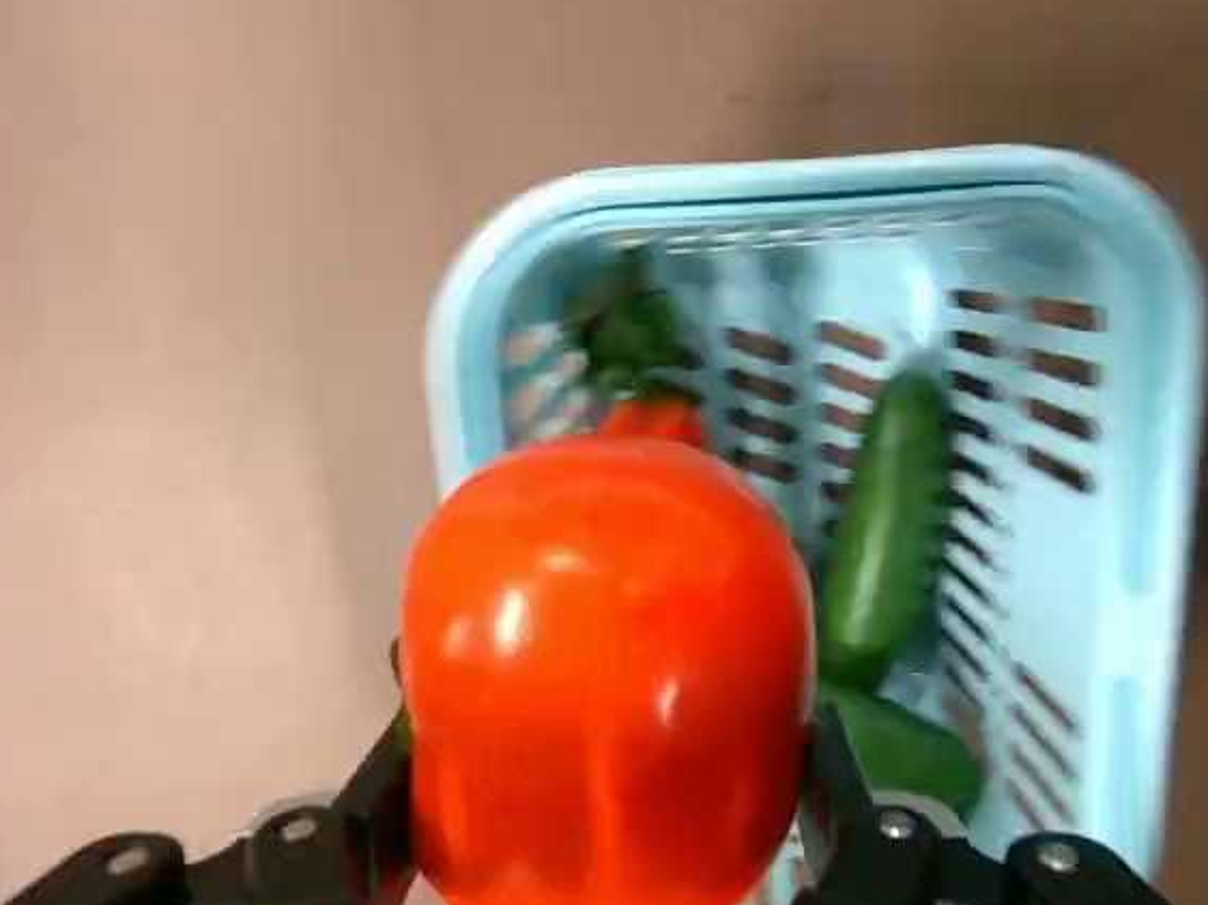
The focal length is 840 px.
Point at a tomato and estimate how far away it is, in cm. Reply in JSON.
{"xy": [607, 680], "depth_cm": 10.9}
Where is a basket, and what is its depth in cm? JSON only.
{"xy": [839, 181], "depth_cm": 20.5}
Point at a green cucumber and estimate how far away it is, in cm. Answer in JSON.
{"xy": [886, 523], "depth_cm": 34.0}
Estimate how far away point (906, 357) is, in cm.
36.2
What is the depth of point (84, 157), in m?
0.346
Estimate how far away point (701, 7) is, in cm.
33.4
